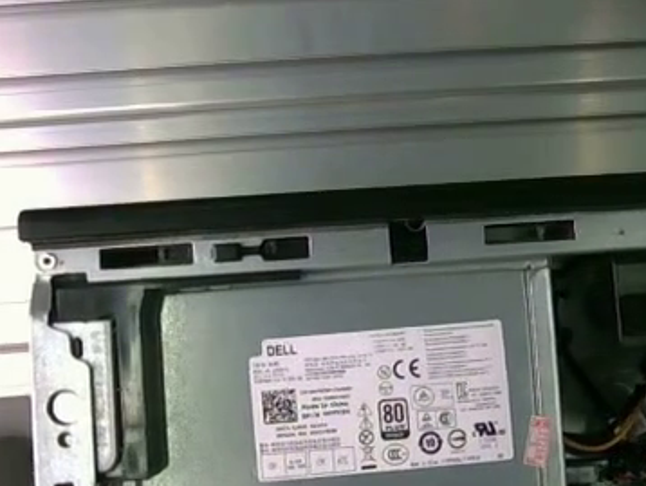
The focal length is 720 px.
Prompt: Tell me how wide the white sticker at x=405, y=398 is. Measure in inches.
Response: Best guess: 1.6 inches.

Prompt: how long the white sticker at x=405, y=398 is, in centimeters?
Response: I'd put the white sticker at x=405, y=398 at 7.7 centimeters.

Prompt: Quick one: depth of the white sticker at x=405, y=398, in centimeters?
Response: I'd say 21.6 centimeters.

